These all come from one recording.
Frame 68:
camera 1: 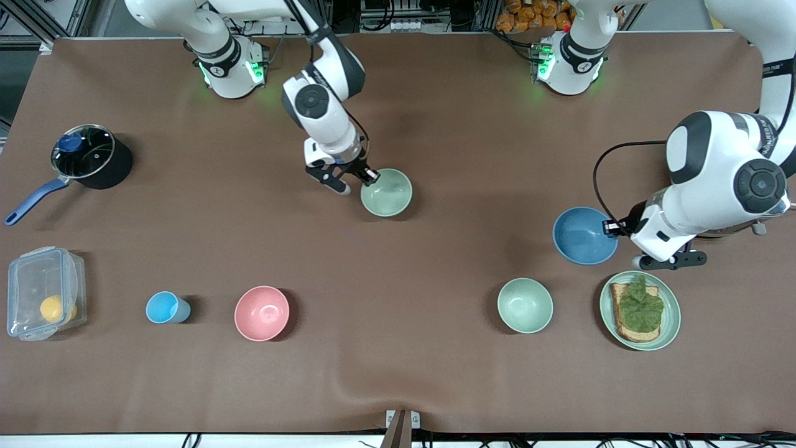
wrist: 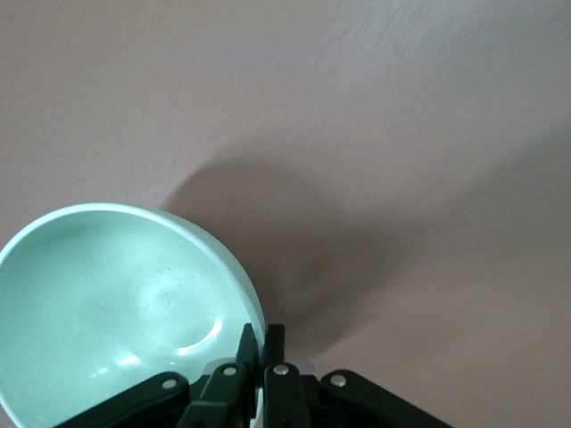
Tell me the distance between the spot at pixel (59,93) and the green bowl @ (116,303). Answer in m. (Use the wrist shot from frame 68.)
0.132 m
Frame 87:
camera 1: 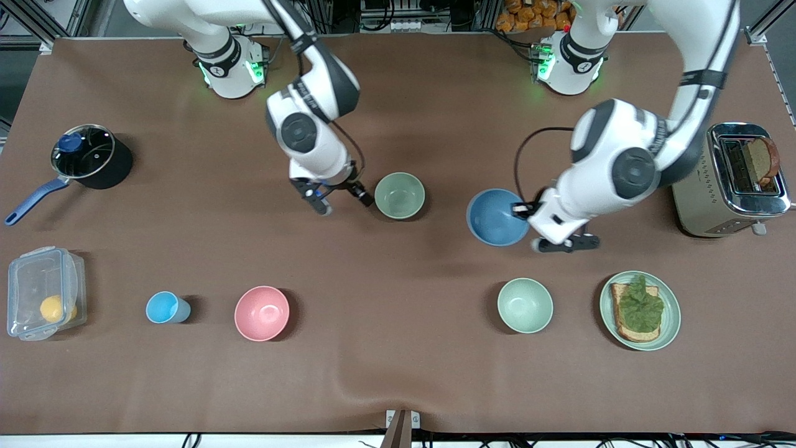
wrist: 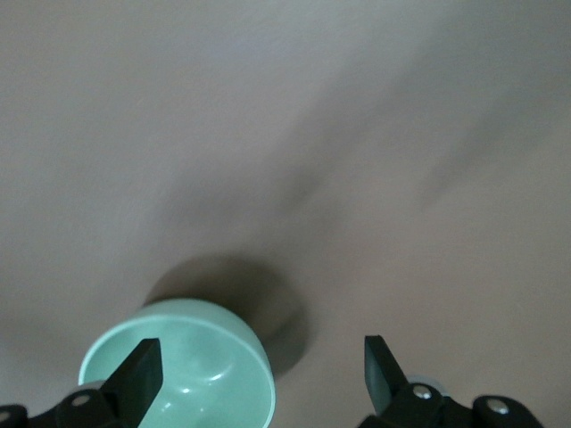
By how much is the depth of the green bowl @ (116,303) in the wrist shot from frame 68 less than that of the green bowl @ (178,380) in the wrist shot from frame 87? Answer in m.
0.091 m
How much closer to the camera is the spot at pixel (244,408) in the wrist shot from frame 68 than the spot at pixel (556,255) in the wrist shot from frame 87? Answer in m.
0.151 m
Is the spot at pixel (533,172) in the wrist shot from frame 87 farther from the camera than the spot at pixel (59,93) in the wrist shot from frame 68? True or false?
true
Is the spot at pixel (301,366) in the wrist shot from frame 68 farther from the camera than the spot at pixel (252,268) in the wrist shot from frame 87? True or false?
false
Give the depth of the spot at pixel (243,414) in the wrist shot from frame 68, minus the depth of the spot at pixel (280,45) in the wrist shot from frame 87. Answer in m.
-0.102 m
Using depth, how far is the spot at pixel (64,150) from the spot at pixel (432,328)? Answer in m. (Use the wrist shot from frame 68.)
0.250 m
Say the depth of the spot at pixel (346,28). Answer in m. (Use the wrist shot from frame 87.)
0.209 m
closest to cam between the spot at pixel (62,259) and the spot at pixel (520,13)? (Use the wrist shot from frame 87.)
the spot at pixel (520,13)
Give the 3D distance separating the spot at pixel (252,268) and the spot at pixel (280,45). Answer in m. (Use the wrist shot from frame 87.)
0.156 m
